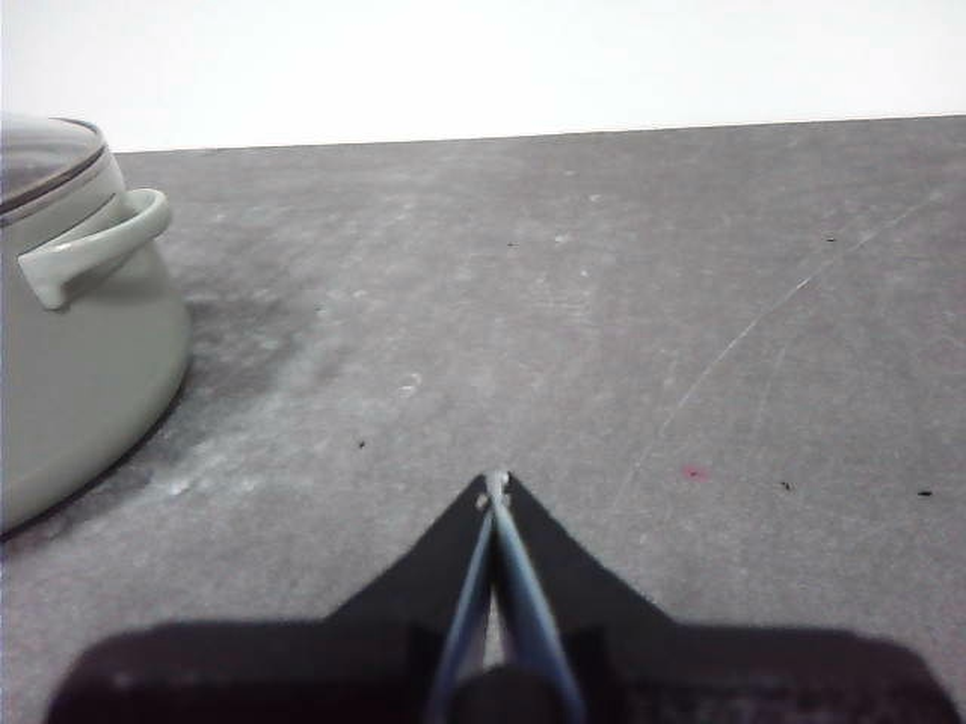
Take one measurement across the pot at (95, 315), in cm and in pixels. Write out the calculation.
Physical span ≈ 17.8 cm
Opposite edges: (94, 127), (94, 475)
Span in pixels = 475 - 127 = 348 px
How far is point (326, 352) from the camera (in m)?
0.417
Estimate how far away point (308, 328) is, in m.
0.445
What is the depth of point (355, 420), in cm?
35.6
